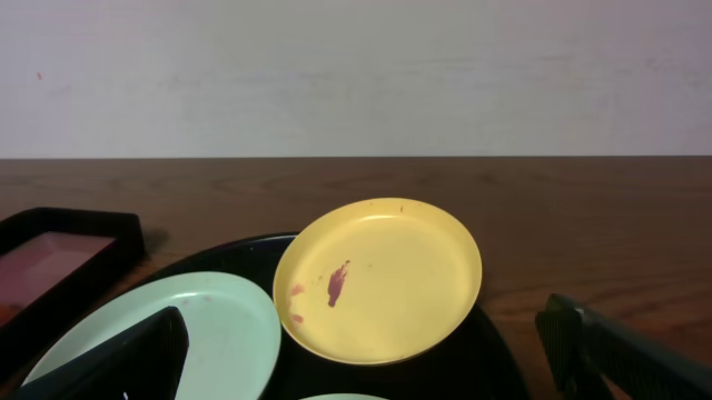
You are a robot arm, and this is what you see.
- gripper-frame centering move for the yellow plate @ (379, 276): 0.02 m right; 0.13 m down
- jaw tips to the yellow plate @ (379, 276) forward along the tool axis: 0.20 m
